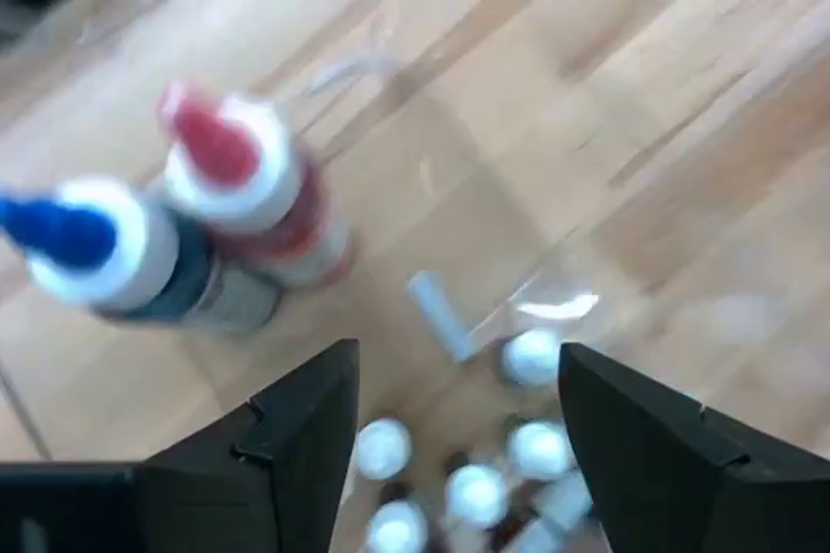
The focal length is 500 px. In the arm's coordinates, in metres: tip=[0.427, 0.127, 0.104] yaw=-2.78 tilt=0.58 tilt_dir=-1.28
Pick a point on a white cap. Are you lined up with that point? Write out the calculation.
White cap: pixel (383, 444)
Spot straight below the gripper: (439, 381)
Error right in the image ≈ -0.021 m
Error up in the image ≈ -0.023 m
Image right, in the arm's axes = (cos(yaw), sin(yaw)) = (cos(-2.78), sin(-2.78)) = (-0.935, -0.354)
Image up, in the arm's axes = (-sin(yaw), cos(yaw)) = (0.354, -0.935)
Move = error right · image right + error up · image up = -0.021 · (-0.935, -0.354) + (-0.023) · (0.354, -0.935) = (0.011, 0.029) m
New position = tip + move = (0.427, 0.127) + (0.011, 0.029) = (0.438, 0.156) m
Distance to move = √(0.011² + 0.029²) = 0.031 m
Lined up (within 0.02 m)? 0.031 ≥ 0.02, so no
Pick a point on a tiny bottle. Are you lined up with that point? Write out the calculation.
Tiny bottle: pixel (120, 255)
Spot straight below the gripper: (439, 381)
Error right in the image ≈ -0.078 m
Error up in the image ≈ 0.024 m
Image right, in the arm's axes = (cos(yaw), sin(yaw)) = (cos(-2.78), sin(-2.78)) = (-0.935, -0.354)
Image up, in the arm's axes = (-sin(yaw), cos(yaw)) = (0.354, -0.935)
Move = error right · image right + error up · image up = -0.078 · (-0.935, -0.354) + 0.024 · (0.354, -0.935) = (0.081, 0.005) m
New position = tip + move = (0.427, 0.127) + (0.081, 0.005) = (0.508, 0.132) m
Distance to move = √(0.081² + 0.005²) = 0.081 m
Lined up (within 0.02 m)? 0.081 ≥ 0.02, so no
